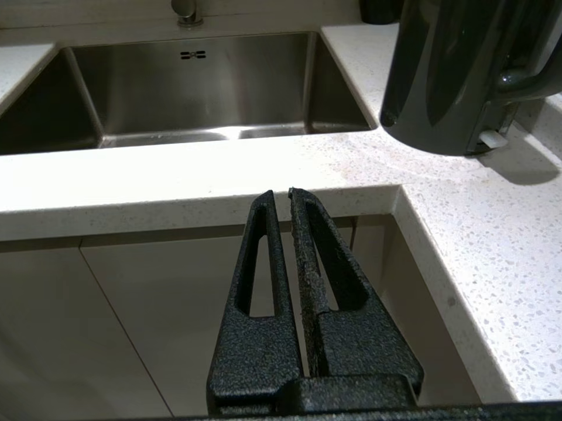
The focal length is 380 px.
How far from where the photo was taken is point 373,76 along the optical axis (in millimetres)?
540

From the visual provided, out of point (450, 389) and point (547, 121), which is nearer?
point (450, 389)

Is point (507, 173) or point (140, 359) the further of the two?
point (140, 359)

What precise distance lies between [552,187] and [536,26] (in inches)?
5.72

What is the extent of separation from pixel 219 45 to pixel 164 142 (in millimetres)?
227

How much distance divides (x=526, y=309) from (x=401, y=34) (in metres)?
0.269

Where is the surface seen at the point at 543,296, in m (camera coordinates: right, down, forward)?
(0.188, 0.062, 0.282)

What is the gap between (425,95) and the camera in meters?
0.376

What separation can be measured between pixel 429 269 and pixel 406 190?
0.267 feet

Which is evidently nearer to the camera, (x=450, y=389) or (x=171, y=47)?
(x=450, y=389)

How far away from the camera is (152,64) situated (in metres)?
0.713

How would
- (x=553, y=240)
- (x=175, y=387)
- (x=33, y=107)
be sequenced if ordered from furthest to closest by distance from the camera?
(x=175, y=387) > (x=33, y=107) > (x=553, y=240)

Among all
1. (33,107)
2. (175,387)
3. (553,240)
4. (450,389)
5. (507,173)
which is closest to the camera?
(553,240)

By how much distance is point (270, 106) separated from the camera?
792 mm

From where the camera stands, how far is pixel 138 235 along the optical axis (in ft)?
1.302

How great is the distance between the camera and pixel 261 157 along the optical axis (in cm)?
40.0

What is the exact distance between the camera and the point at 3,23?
711mm

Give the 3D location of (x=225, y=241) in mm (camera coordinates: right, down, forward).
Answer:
(-61, 34, 416)

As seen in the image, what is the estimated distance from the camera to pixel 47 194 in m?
0.352

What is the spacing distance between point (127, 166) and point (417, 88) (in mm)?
299

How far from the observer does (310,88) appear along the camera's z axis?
76.9cm

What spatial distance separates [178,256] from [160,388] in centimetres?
36.0

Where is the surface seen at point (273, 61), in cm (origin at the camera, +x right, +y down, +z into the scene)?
(-1.4, -28.8, 73.2)
